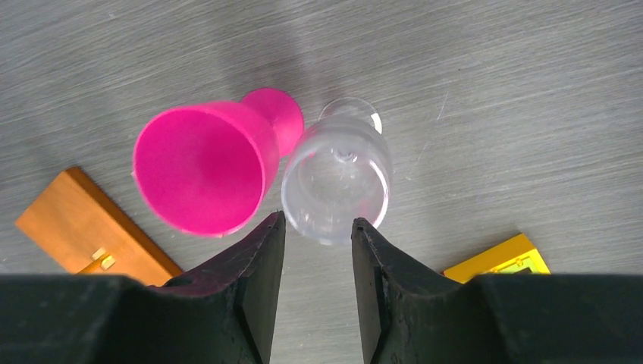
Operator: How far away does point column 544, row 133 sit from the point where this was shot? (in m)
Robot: 0.324m.
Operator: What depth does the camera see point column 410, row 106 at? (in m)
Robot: 0.329m.
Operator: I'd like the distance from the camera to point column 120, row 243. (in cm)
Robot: 40.4cm.
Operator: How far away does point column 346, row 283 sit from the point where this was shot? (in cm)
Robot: 41.1cm.
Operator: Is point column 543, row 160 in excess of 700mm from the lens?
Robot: No.
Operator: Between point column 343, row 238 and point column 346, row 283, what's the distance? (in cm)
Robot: 24.8cm.
